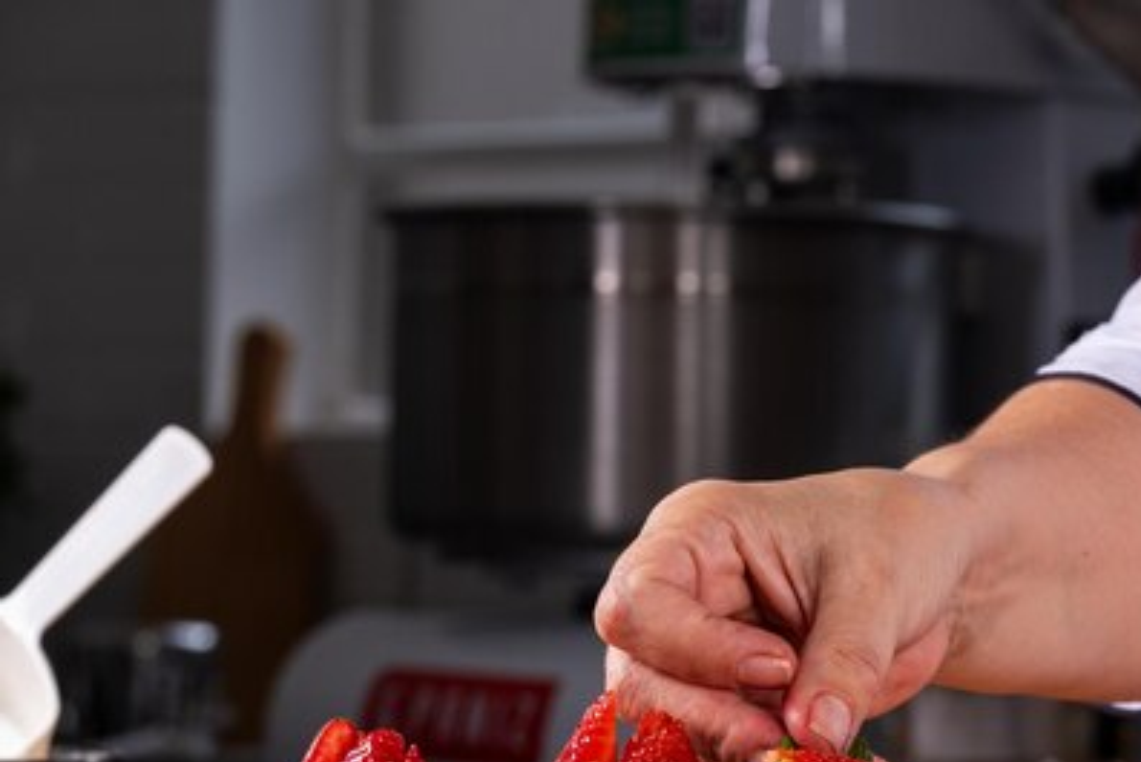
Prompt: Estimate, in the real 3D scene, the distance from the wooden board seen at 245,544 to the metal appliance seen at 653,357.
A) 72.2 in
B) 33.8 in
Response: B

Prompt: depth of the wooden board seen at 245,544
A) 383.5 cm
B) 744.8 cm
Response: A

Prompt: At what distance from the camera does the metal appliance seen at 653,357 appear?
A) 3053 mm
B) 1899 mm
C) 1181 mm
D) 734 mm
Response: A

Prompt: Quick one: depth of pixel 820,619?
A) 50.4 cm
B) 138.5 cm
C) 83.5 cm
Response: B

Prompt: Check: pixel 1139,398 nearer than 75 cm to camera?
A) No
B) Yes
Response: A

